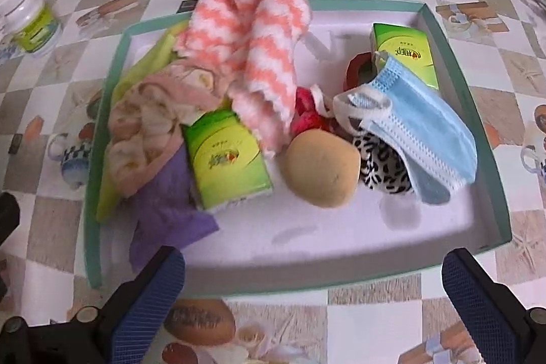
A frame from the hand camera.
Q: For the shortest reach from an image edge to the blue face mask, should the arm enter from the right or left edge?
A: right
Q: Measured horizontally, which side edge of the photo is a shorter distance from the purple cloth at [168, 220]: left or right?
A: left
